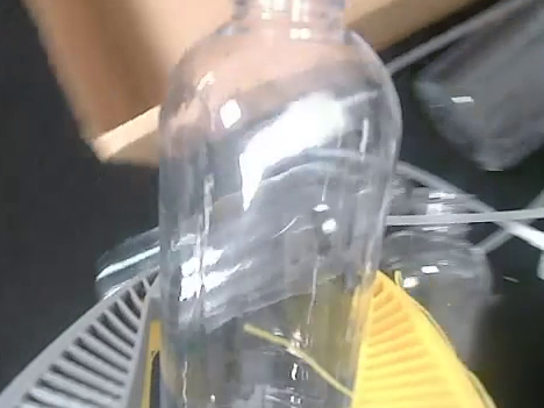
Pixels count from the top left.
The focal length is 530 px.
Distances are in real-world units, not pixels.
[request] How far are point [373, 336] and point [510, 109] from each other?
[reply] 12.3 centimetres
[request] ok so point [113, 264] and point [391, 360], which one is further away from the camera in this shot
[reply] point [113, 264]
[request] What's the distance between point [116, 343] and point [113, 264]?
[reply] 13.4 centimetres
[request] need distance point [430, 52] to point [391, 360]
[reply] 14.1 centimetres
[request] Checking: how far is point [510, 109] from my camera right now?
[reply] 19.3 centimetres
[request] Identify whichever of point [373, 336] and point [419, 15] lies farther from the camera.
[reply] point [419, 15]
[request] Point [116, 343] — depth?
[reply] 9.9 centimetres
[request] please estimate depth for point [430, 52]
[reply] 20.4 centimetres
